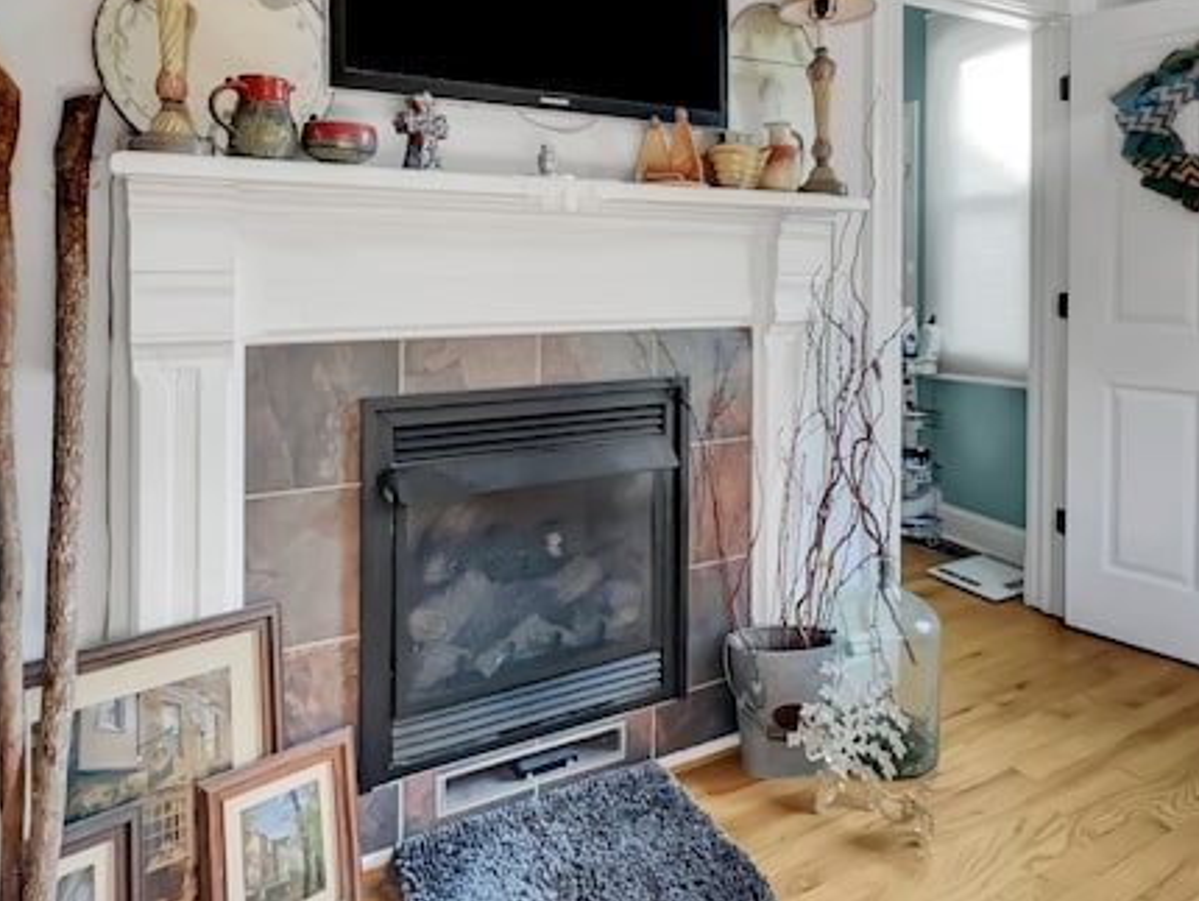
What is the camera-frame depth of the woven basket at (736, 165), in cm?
204.9
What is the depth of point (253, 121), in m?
1.552
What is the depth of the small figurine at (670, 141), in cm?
203.3
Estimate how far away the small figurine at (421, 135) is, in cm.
175.0
